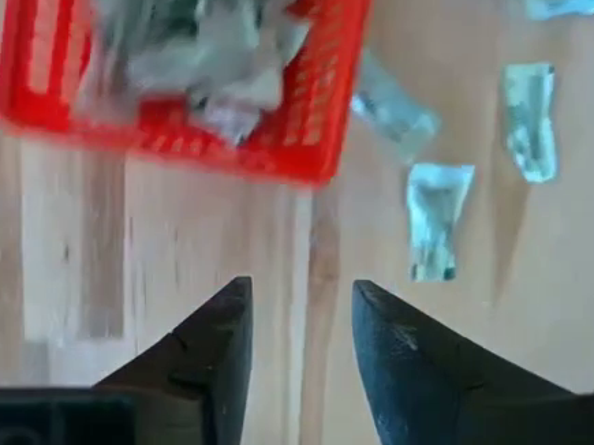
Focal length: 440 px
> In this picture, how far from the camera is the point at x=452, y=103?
22.8 cm.
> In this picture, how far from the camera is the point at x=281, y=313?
22.0 cm.
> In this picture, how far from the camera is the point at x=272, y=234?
21.4 cm.
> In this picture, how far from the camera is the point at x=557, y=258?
25.2 cm.
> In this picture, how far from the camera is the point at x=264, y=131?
19.6 cm.
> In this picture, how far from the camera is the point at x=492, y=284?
24.4 cm.
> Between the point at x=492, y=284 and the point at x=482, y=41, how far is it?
12.6 cm.
